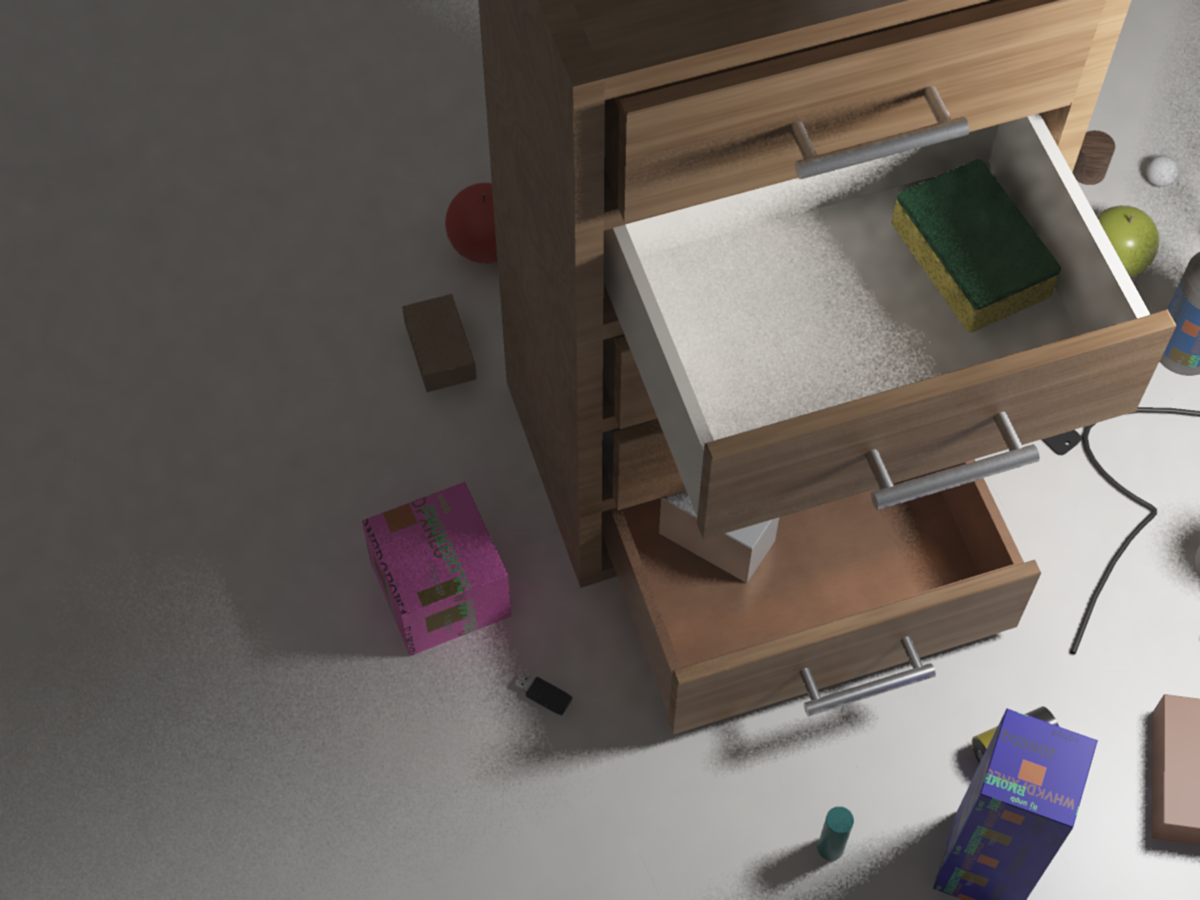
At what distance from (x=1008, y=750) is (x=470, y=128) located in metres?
0.816

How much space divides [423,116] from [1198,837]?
92.6 cm

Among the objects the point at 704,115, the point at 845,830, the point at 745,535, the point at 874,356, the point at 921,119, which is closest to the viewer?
the point at 704,115

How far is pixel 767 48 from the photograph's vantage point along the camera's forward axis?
1098 mm

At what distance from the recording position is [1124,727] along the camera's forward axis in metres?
1.565

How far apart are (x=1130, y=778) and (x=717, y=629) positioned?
33.7 cm

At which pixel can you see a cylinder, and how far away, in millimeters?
[835,833], 1457 millimeters

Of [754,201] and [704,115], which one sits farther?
[754,201]

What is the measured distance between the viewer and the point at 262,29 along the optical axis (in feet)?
6.251

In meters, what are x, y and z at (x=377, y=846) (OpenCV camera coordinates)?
(-0.168, 0.300, 1.517)

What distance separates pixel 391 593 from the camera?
5.054 ft

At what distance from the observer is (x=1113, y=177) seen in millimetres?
1823

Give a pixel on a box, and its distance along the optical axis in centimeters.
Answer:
(439, 343), 170.3 centimeters

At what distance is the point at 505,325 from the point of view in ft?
5.309

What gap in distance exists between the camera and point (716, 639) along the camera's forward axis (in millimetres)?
1578

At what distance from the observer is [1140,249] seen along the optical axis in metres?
1.725

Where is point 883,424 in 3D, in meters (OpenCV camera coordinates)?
(0.163, -0.015, 1.156)

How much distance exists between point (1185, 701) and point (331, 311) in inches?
30.78

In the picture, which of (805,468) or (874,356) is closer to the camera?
(805,468)
